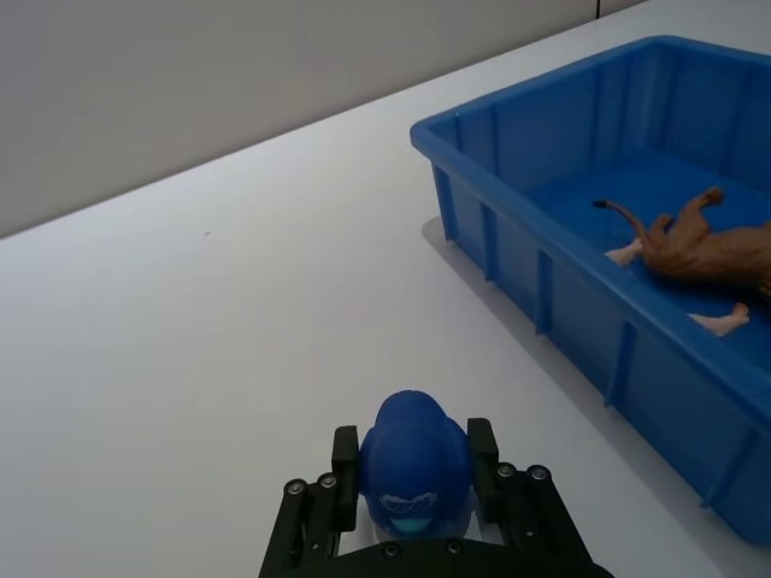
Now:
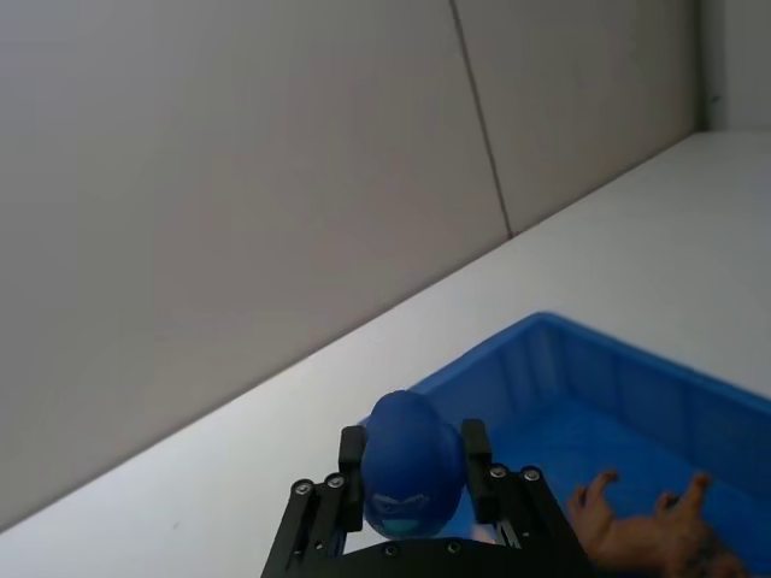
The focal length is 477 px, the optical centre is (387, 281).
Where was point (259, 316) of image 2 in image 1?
[303, 44]
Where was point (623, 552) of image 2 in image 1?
[719, 257]
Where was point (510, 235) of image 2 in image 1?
[597, 15]
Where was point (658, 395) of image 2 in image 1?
out of view
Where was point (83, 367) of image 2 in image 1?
[105, 56]
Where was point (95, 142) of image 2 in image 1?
out of view
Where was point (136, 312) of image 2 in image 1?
out of view
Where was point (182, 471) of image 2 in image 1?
[210, 187]
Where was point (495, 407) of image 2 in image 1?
[574, 142]
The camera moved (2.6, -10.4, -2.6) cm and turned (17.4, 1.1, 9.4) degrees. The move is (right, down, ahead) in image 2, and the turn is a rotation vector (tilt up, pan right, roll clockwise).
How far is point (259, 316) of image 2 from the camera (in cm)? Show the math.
Same point in image 1: (303, 44)
Lens distortion: small
With the camera's turn undone = (303, 44) rotated by (-17.4, -1.1, -9.4) degrees = (278, 220)
Shift in y = 220 - 316 = -96 px
Pixels from centre = 220 - 281 = -61 px
Depth = (focal length * move down - pixels from centre * move ahead) / shift = (477 * (-10.4) - (-61) * (-2.6)) / (-96) = (-4960.8 - 158.6) / (-96) = -5119.4 / (-96) = 53.3 cm
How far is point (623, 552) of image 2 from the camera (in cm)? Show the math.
Same point in image 1: (719, 257)
Lens distortion: small
With the camera's turn undone = (719, 257) rotated by (-17.4, -1.1, -9.4) degrees = (714, 349)
Shift in y = 349 - 552 = -203 px
Pixels from centre = 349 - 281 = 68 px
Depth = (focal length * move down - pixels from centre * move ahead) / shift = (477 * (-10.4) - 68 * (-2.6)) / (-203) = (-4960.8 - (-176.8)) / (-203) = -4784 / (-203) = 23.6 cm
